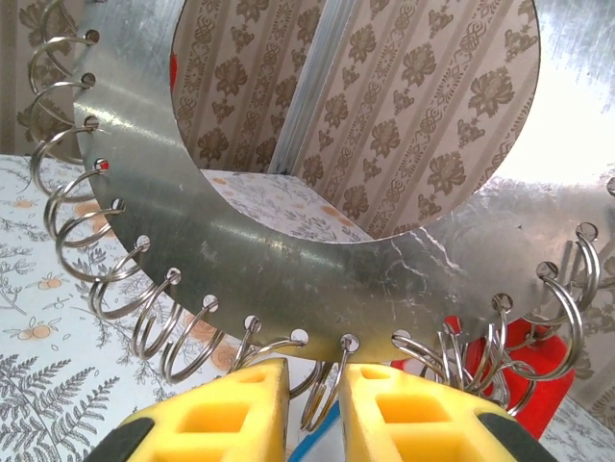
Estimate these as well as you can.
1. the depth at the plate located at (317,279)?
Depth: 9.1 cm.
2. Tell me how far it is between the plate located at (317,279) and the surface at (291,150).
I'd say 80.0 cm.
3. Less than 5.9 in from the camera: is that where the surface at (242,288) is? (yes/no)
Yes.
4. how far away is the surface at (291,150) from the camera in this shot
About 86.5 cm.
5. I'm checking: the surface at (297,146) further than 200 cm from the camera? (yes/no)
No.
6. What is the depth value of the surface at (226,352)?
33.5 cm, roughly.
